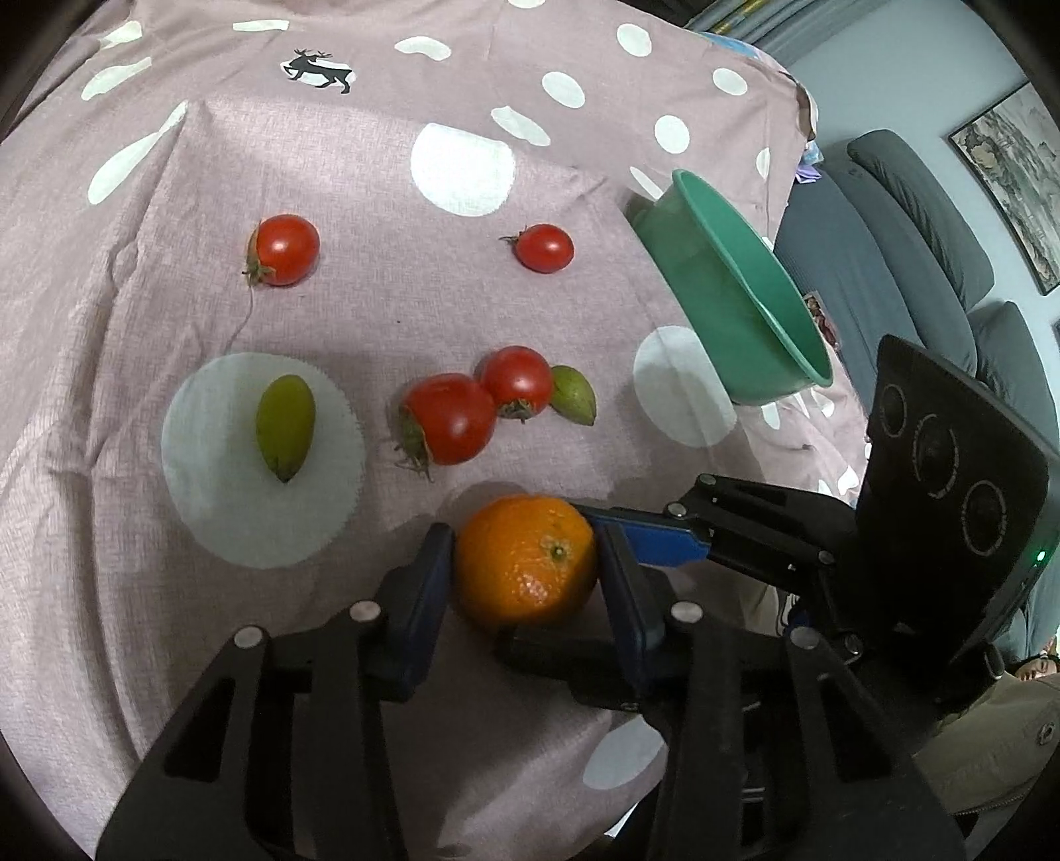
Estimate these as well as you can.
Prompt: If the photo were mistakenly rotated 180 degrees and then flipped top-to-bottom, which side of centre would the green plastic bowl at x=741, y=303 be on, right or left?
[A] right
[B] left
Response: [B] left

Prompt: If the photo were mistakenly rotated 180 degrees and then flipped left-to-right, which side of centre would the green plastic bowl at x=741, y=303 be on, left or right?
[A] right
[B] left
Response: [A] right

